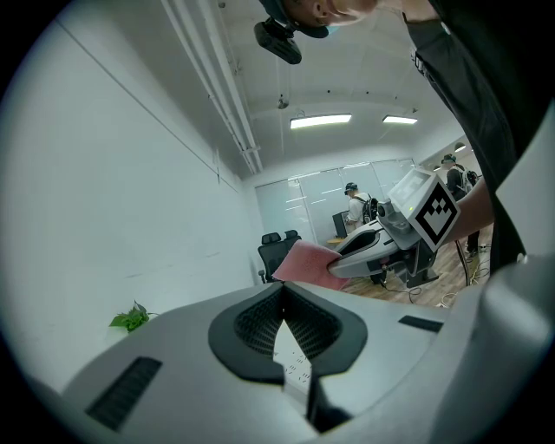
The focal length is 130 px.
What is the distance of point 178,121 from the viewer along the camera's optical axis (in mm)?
875

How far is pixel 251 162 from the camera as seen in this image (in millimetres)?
2556

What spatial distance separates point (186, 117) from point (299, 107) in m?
2.189

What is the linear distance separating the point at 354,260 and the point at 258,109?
2947 millimetres

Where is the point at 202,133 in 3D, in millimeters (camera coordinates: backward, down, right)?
(-1389, -1165, -1034)

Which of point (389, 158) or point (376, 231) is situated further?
point (389, 158)

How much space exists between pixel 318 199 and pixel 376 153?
2455 millimetres

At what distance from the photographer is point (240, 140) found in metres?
1.848

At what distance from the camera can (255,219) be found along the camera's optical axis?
298.2cm

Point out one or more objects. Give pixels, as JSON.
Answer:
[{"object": "strip", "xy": [295, 372]}]

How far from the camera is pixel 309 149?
10.197ft

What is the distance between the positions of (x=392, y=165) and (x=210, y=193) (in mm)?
4792

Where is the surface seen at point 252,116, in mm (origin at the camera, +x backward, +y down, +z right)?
(-2169, -2104, -553)

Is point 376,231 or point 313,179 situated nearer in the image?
point 376,231

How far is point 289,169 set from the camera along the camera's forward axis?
3079 millimetres

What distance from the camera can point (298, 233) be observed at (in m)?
2.988

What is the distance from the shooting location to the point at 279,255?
2175mm

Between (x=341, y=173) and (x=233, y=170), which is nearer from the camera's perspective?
(x=233, y=170)
